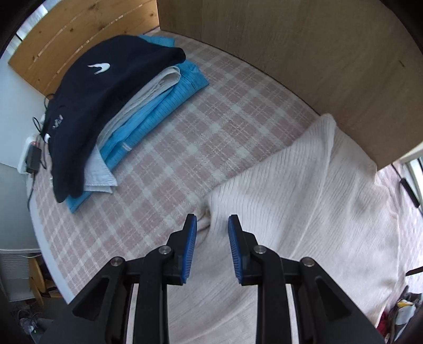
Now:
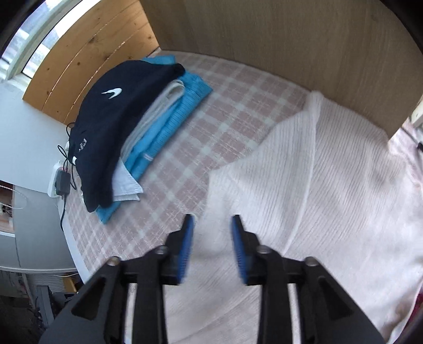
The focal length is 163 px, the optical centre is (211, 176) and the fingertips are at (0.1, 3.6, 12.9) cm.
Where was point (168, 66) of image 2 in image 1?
[167, 50]
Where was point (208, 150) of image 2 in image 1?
[194, 150]
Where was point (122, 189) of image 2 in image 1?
[94, 179]
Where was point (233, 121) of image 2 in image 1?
[226, 122]
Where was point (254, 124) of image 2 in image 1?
[248, 130]
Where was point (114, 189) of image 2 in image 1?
[86, 177]
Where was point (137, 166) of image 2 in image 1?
[114, 155]
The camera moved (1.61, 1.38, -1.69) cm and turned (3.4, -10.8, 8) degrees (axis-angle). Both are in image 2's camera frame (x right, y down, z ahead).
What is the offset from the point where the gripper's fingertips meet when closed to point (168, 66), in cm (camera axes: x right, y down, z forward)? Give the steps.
Same point in image 1: (167, 50)
Lens distortion: too large to triangulate
Depth: about 21.6 cm
Right of the camera: about -7.0 cm
Down from the camera: about -17.9 cm
Offset = (right, down, depth) - fingertips = (-7.0, -17.9, 21.6) - (0.1, 3.6, 12.9) = (-7.1, -21.5, 8.7) cm
Would closing now pinch that exact spot? no
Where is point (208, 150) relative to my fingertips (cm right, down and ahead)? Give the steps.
Same point in image 1: (194, 150)
Lens distortion: small
Without the rotation = (194, 150) rotated by (-3.4, 10.8, -8) degrees = (222, 160)
Parallax in x = 222 - 208 = 14 px
Pixels from centre = 222 - 211 = 11 px
Depth = (focal length * move right - pixels from centre * move ahead) / parallax = (163 * 1.61 - 11 * (-1.69)) / 14 = (262.43 - (-18.59)) / 14 = 281.02 / 14 = 20.1 cm
Right of the camera = (x - centre x) * depth / focal length = (208 - 211) * 20.1 / 163 = -0.4 cm
Down from the camera = (y - centre y) * depth / focal length = (150 - 176) * 20.1 / 163 = -3.2 cm
Offset = (right, down, depth) - fingertips = (-0.4, -3.2, 20.1) - (0.1, 3.6, 12.9) = (-0.5, -6.8, 7.2) cm
Would closing now pinch that exact spot? no
